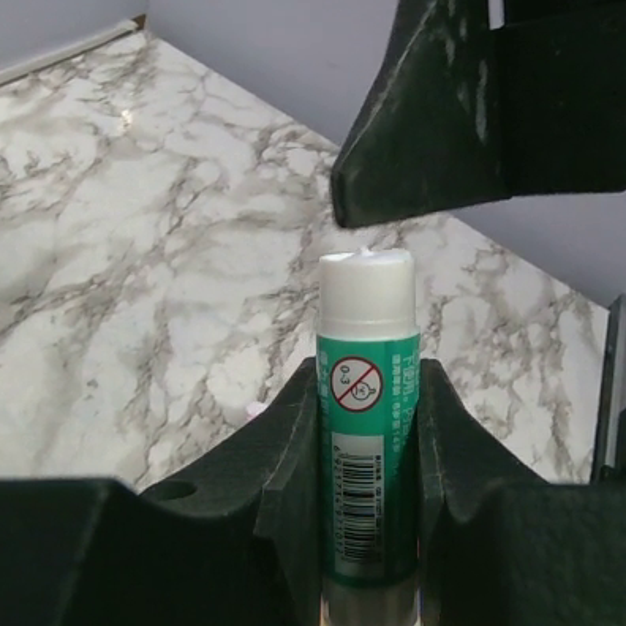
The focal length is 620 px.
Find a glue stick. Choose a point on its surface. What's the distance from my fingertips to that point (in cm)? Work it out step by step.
Where the fingertips would meet: at (375, 374), depth: about 14.9 cm
Glue stick: at (369, 335), depth: about 10.8 cm
Forward = object depth - fingertip depth = 10.8 - 14.9 = -4.1 cm
Right of the fingertips: about 0.1 cm
Down from the fingertips: about -1.2 cm
Distance = sqrt(forward^2 + right^2 + down^2) = sqrt((-4.1)^2 + 0.1^2 + (-1.2)^2) = 4.3 cm
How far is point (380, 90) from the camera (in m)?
0.135
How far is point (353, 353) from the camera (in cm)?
10.8
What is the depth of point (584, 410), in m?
0.670
